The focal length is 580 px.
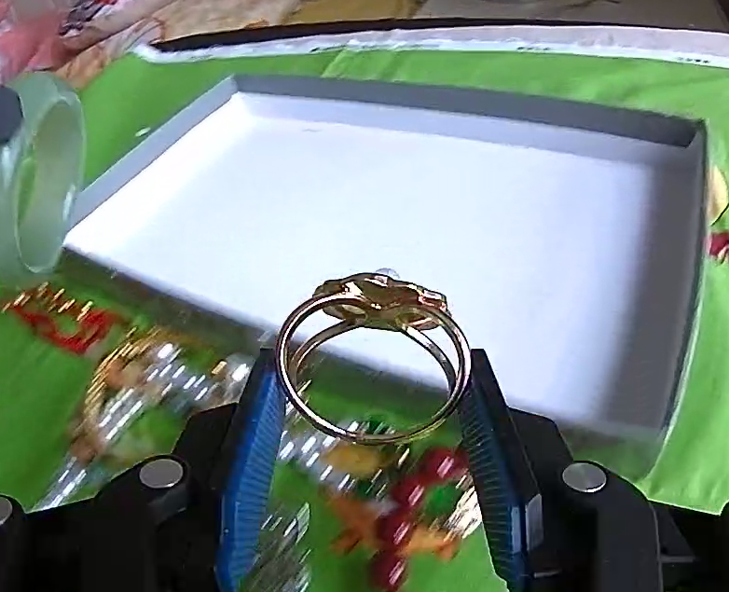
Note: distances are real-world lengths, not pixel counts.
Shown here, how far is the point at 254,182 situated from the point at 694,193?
0.226 m

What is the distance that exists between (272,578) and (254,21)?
90.9 cm

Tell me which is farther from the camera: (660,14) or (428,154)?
(660,14)

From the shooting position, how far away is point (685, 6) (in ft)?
2.400

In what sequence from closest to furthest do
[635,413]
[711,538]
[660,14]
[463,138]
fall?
[711,538] → [635,413] → [463,138] → [660,14]

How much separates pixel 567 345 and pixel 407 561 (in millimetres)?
94

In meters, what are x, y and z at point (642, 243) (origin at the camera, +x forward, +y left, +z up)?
(0.223, -0.117, 0.020)

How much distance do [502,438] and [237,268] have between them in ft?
0.635

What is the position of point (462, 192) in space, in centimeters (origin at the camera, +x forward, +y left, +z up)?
(26.7, -4.7, 4.9)

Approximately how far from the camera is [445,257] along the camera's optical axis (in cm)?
24.1

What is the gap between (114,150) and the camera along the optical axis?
381mm

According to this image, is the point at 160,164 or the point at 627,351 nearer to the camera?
the point at 627,351

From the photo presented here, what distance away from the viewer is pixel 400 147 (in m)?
0.302

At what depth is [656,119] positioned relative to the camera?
9.38 inches

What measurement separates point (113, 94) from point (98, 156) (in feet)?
0.334

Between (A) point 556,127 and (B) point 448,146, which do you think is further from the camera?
(B) point 448,146

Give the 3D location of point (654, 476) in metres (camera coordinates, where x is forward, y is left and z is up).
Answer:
(0.158, -0.089, -0.059)

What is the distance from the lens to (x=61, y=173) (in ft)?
0.660

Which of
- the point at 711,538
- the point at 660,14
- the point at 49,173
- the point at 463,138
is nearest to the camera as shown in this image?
the point at 711,538

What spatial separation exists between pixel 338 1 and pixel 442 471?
98.0cm

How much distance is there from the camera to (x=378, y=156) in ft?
0.985

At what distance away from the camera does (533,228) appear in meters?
0.243

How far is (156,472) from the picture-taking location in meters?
0.078
